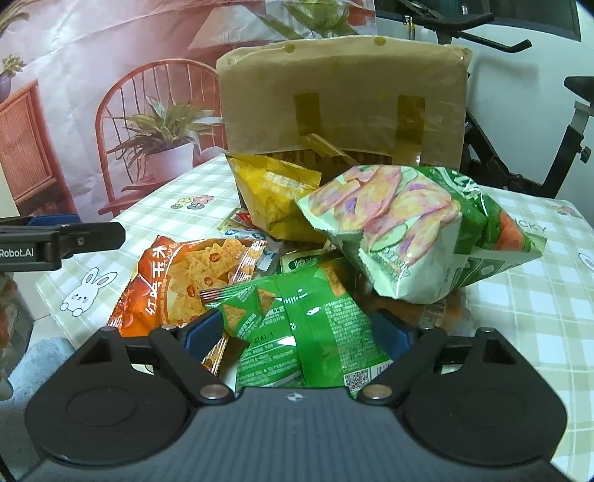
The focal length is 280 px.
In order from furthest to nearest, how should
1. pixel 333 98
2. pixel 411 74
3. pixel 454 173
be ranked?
pixel 333 98
pixel 411 74
pixel 454 173

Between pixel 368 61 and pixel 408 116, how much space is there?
0.07 meters

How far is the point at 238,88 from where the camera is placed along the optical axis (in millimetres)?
286

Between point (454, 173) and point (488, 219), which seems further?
point (454, 173)

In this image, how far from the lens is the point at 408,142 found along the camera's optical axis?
0.827ft

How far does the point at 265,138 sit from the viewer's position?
31.6 cm

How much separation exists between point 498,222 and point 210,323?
0.17m

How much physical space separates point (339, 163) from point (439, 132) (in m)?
0.12

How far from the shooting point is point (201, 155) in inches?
27.97

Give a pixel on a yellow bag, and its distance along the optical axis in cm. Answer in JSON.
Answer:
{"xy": [275, 193], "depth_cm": 25.2}

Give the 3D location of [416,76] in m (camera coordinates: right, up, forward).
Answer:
(0.115, 0.161, 0.210)

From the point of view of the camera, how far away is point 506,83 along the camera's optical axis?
739mm

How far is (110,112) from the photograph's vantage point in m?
0.53

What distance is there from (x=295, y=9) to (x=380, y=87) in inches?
24.63

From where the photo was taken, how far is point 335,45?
21.6 centimetres

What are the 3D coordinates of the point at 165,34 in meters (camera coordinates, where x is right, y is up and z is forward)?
(-0.327, 0.528, 0.482)

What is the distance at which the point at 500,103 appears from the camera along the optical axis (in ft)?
2.67

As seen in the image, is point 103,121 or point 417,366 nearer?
point 417,366

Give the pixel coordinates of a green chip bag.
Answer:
(297, 326)

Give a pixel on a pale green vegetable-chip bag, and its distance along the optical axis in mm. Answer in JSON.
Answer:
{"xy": [416, 230], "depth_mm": 126}
